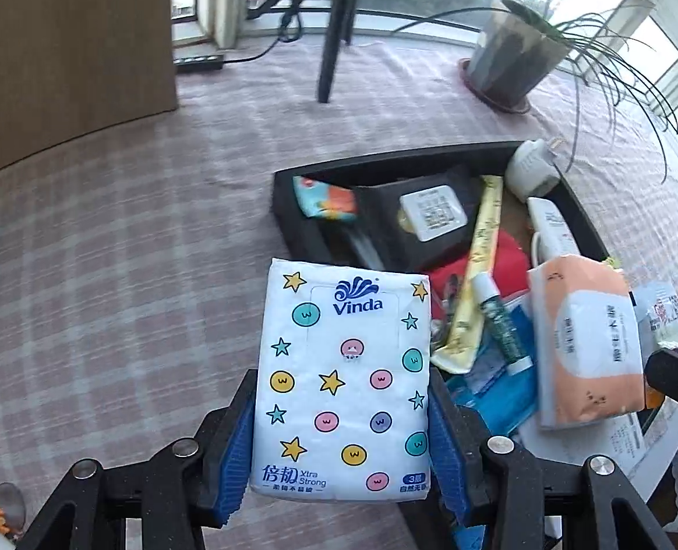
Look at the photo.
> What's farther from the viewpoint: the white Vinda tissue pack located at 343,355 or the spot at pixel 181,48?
The spot at pixel 181,48.
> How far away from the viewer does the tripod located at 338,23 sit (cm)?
29.2 centimeters.
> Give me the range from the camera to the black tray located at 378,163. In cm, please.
26.3 centimeters.
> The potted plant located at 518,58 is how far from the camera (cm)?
35.2 centimeters.
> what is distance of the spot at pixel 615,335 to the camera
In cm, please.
15.8 centimeters.
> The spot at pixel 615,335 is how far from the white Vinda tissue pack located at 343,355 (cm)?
16.8 centimeters.
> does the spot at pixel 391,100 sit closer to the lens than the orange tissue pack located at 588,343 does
No.
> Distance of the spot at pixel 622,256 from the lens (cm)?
37.3 centimeters.
